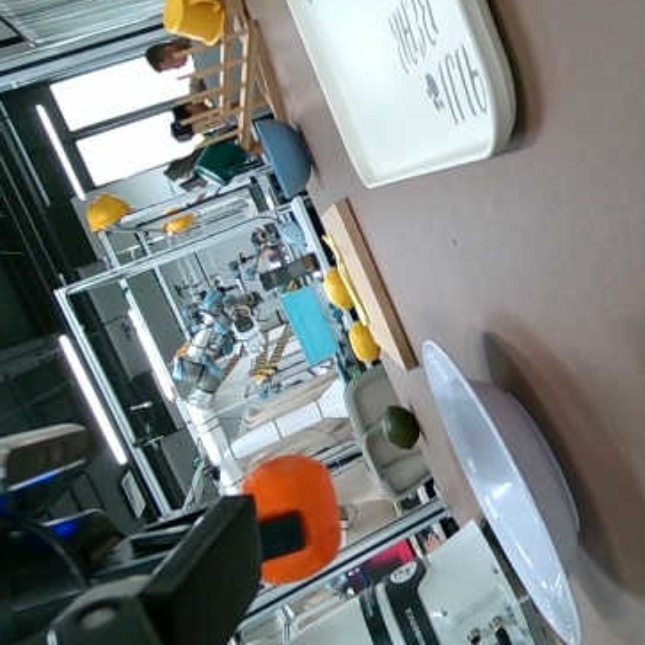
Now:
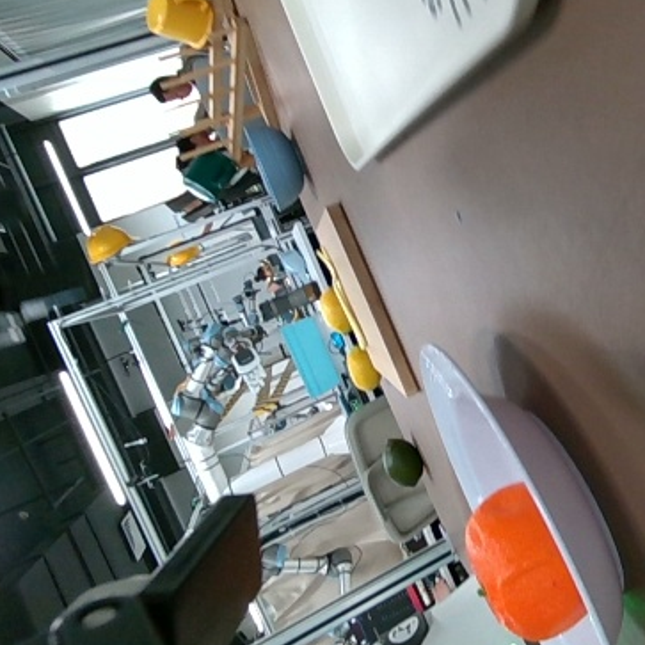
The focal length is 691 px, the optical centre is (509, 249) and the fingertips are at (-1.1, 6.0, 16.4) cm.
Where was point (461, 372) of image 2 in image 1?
[454, 363]
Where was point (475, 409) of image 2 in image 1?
[466, 394]
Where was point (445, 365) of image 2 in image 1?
[442, 356]
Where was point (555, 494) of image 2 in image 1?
[529, 464]
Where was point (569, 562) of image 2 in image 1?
[538, 517]
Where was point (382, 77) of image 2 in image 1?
[395, 133]
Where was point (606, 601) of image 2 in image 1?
[565, 544]
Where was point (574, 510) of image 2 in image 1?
[543, 476]
